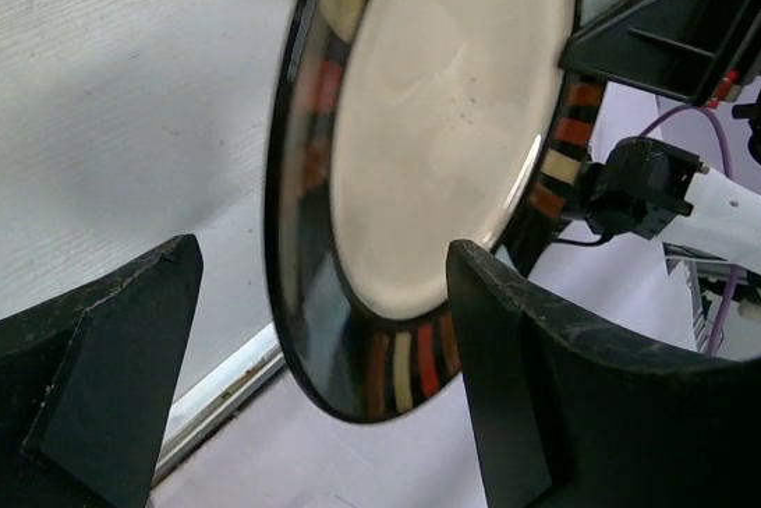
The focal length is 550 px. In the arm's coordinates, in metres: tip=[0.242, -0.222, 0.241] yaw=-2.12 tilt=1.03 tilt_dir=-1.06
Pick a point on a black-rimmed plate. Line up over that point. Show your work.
Black-rimmed plate: pixel (368, 348)
Where the gripper would land: (321, 251)
Offset right in the picture ≈ 0.019 m
Offset up in the picture ≈ -0.032 m
Picture right, in the arm's axes = (cos(yaw), sin(yaw)) = (cos(-2.12), sin(-2.12)) = (-0.522, -0.853)
Picture up, in the arm's axes = (-sin(yaw), cos(yaw)) = (0.853, -0.522)
Move = offset right * picture right + offset up * picture up = 0.019 * (-0.522, -0.853) + (-0.032) * (0.853, -0.522) = (-0.037, 0.000) m
New position = tip + move = (0.242, -0.222) + (-0.037, 0.000) = (0.205, -0.222) m
Length of the move = sqrt((-0.037)^2 + 0.000^2) = 0.037 m
Lined up already (within 0.02 m)? 0.037 >= 0.02, so no
